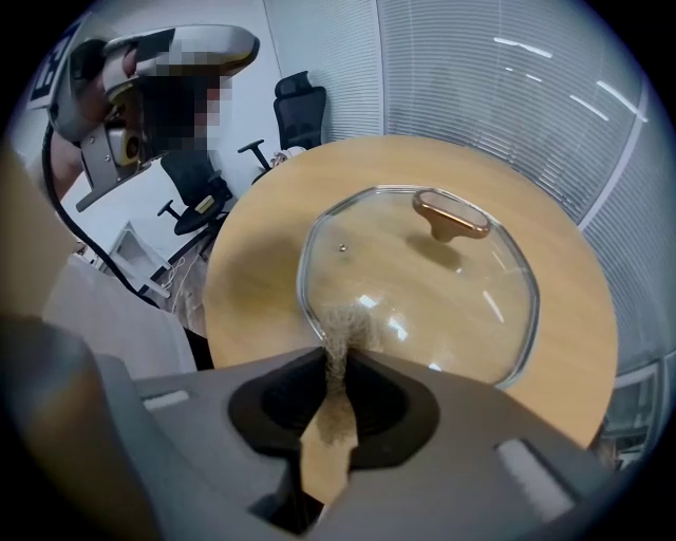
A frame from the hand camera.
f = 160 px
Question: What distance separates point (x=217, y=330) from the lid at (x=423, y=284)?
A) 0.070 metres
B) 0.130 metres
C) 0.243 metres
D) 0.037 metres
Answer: C

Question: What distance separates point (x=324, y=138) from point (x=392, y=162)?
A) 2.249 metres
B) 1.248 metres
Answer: B

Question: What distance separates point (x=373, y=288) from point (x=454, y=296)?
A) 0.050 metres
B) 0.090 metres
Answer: B

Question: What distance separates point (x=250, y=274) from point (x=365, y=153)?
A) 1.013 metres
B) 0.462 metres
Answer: B

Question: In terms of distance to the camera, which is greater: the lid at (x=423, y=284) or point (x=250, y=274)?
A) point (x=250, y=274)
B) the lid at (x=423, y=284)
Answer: A

